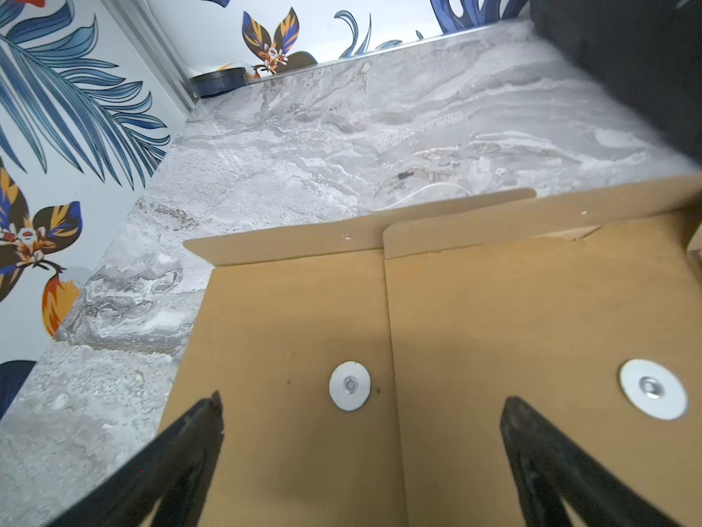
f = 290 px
(1) The point at 293,268 and the white round disc located at 348,386: which of them is farther from the lens?
Solution: The point at 293,268, by depth.
(2) Tell me the distance from the viewpoint to the point at 682,50.
Solution: 17.8 centimeters or so.
(3) Please give distance of the white round disc located at 348,386 from the point at 442,268.
Solution: Best guess: 9.0 centimeters.
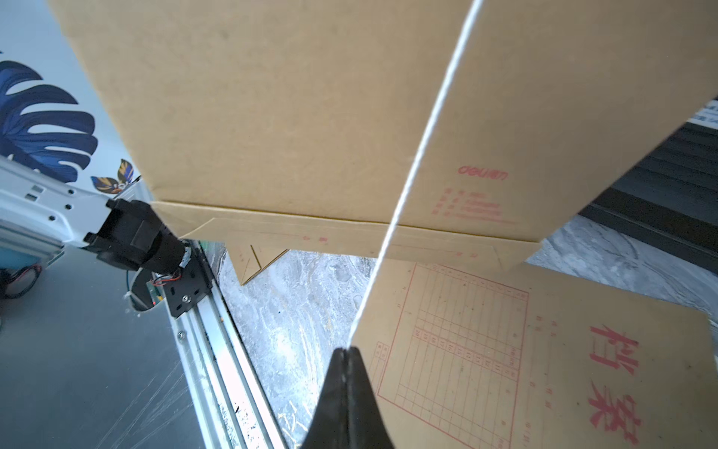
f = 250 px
(4) The point at 85,354 and the point at 342,295: which of them is farther from the lens?
Solution: The point at 85,354, by depth.
(5) Tell me the distance from the viewpoint to the point at 264,156.
Solution: 11.3 centimeters or so.
(6) Please give distance of the point at 337,36 from the point at 156,413.
Solution: Best guess: 49.0 centimeters.
